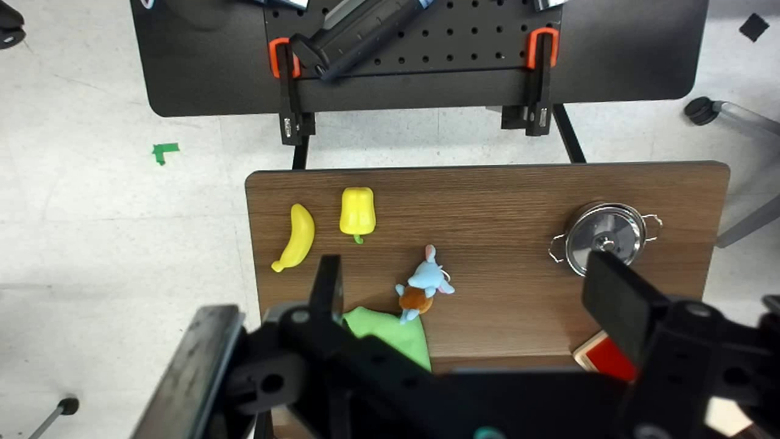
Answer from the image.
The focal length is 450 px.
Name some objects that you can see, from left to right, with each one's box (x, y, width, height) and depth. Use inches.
1. green tape: [152, 143, 28, 23], 49.4 in
2. black orange clamp: [269, 38, 47, 131], 18.6 in
3. yellow banana: [271, 204, 44, 69], 22.5 in
4. black power tool: [290, 0, 143, 82], 17.3 in
5. yellow bell pepper: [339, 187, 37, 57], 21.2 in
6. black orange clamp: [502, 27, 57, 109], 18.2 in
7. silver metal pot: [548, 201, 115, 75], 21.7 in

